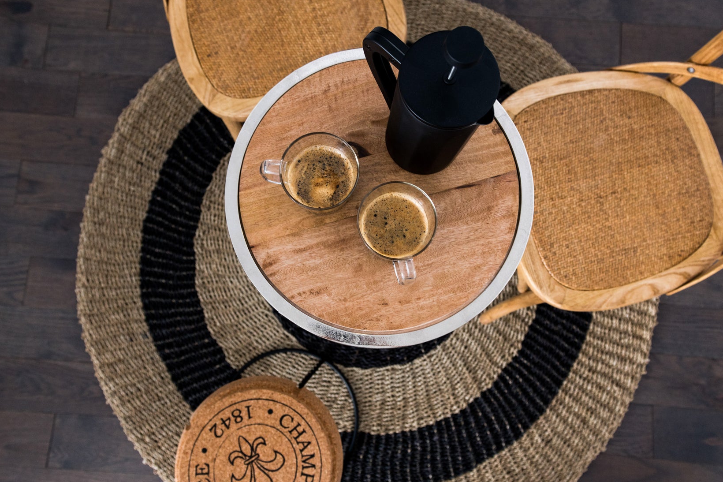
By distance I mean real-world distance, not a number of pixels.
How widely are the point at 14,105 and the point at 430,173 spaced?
58.1 inches

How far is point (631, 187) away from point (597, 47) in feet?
2.61

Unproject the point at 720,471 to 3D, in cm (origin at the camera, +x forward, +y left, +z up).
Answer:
(158, -110, -71)

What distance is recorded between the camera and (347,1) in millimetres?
1230

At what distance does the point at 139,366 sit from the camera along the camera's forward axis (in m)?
1.46

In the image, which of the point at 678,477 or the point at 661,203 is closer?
the point at 661,203

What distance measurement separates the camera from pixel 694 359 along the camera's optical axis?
63.6 inches

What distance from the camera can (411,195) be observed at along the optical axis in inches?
37.6

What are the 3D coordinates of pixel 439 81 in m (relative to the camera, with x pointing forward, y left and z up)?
(0.67, -0.10, 0.21)

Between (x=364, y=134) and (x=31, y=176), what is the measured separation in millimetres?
1236

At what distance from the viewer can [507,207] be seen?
100 centimetres

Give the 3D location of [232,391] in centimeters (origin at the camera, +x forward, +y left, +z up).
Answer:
(117, 29, -34)

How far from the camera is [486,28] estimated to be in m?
1.65

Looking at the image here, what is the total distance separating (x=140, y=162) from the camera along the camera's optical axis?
1538 mm

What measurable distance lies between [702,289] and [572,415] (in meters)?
0.61

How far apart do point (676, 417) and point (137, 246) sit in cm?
171

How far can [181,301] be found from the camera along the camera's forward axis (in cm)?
149

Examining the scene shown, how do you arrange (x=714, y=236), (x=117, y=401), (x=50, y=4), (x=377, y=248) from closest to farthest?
(x=377, y=248) < (x=714, y=236) < (x=117, y=401) < (x=50, y=4)

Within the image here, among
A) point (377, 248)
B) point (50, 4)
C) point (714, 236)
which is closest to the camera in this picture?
point (377, 248)

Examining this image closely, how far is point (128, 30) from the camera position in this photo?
5.63ft

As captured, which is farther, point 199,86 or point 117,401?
point 117,401

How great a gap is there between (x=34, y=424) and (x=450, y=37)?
1.68 metres
